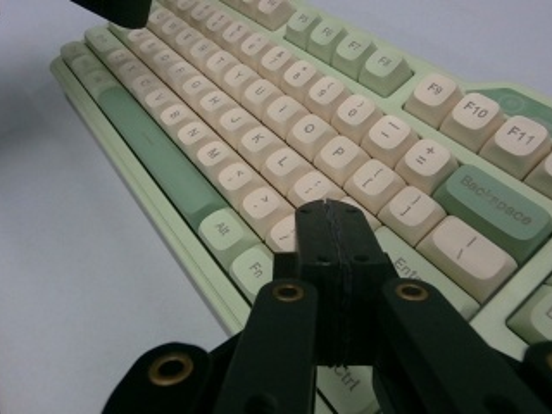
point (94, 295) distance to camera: 18 cm
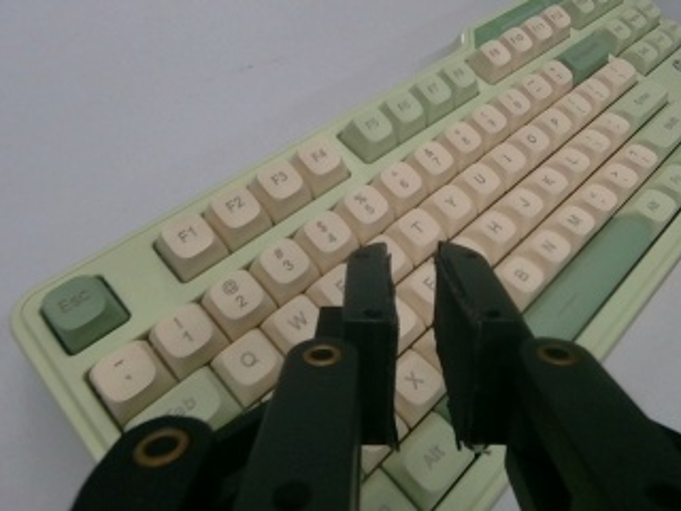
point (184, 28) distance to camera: 28 cm
